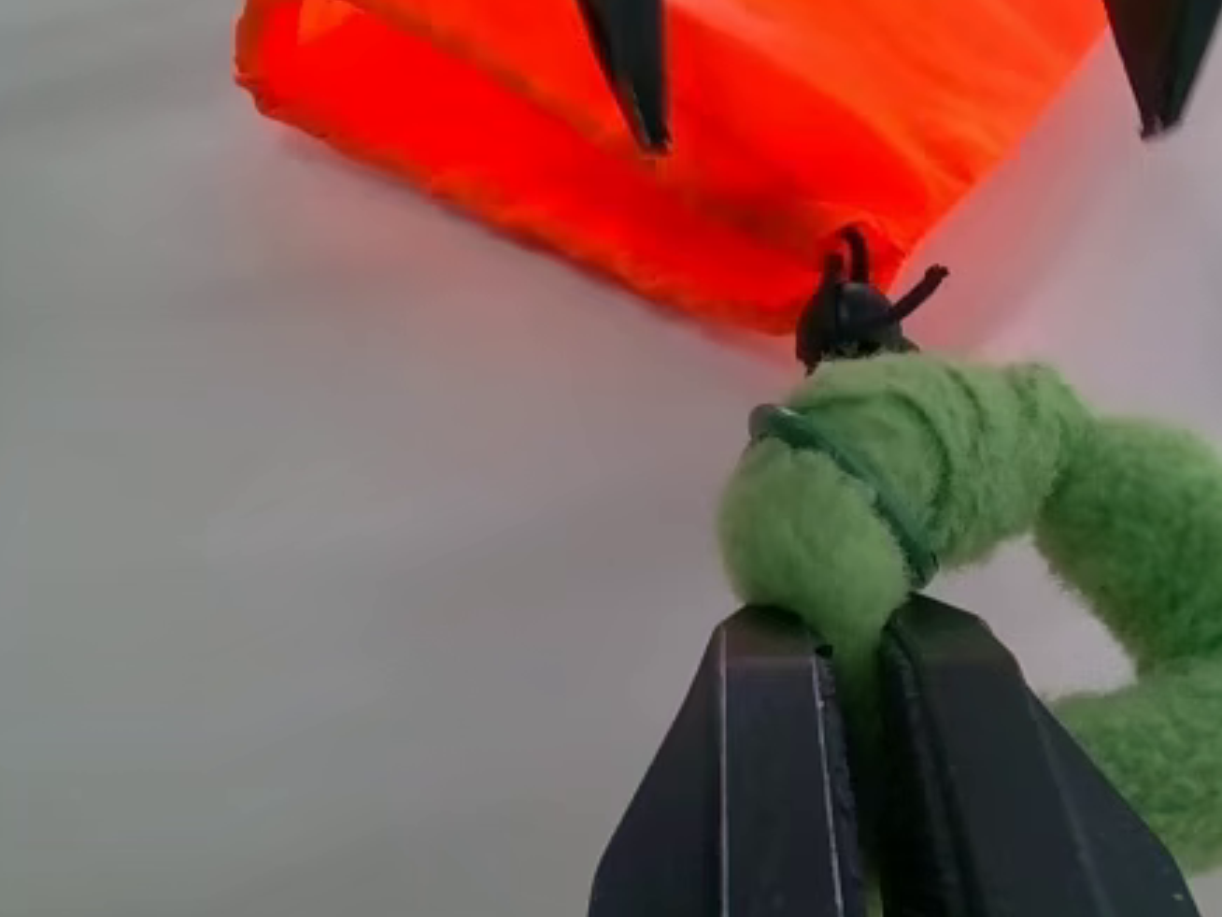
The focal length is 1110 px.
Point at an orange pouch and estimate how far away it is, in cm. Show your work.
Location: (867, 43)
Edge pixels: (262, 110), (1041, 110)
Apparent span = 1041 - 262 = 779 px
Actual span ≈ 16.3 cm
Depth = focal length * actual span / apparent span = 1110 * 16.3 / 779 = 23.2 cm
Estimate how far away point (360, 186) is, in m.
0.23
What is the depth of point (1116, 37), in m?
0.16
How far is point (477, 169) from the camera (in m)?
0.22
